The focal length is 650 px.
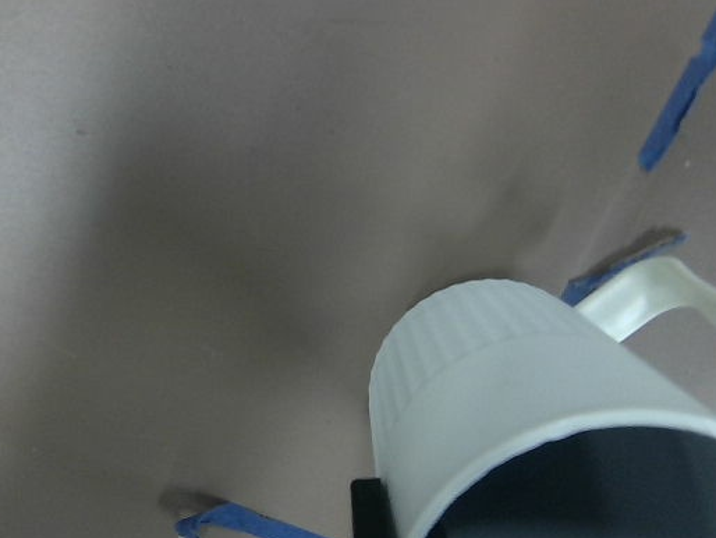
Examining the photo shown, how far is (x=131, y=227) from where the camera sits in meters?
0.21

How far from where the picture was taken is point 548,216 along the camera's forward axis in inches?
8.56

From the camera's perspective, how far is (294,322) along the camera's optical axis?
8.68 inches

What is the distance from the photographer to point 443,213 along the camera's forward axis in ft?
0.70

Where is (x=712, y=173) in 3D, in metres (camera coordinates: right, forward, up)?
(0.117, 0.217, 0.031)

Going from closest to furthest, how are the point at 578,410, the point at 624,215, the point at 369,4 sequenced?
the point at 578,410 < the point at 369,4 < the point at 624,215

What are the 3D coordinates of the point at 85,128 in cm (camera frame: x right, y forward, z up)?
(-8.5, 20.2, 4.4)

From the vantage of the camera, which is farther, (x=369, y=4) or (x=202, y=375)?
(x=202, y=375)

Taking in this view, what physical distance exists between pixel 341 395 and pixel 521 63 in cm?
12.5

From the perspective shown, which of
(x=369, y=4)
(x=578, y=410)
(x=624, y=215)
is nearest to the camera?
(x=578, y=410)

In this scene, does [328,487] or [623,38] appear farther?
[328,487]

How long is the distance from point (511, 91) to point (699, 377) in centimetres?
12.4

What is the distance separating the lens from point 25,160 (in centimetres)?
20.3

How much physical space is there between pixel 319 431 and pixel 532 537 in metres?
0.08

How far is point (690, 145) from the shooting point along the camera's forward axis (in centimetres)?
21.5

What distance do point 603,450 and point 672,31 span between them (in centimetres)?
13.1

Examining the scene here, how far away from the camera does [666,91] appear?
0.21 metres

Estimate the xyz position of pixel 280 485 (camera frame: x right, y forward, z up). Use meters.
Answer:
(-0.028, 0.235, -0.080)

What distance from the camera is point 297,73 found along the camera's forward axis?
0.20m

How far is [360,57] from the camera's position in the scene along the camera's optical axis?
0.663 feet

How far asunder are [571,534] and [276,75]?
6.26 inches

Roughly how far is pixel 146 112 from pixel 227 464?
0.411ft
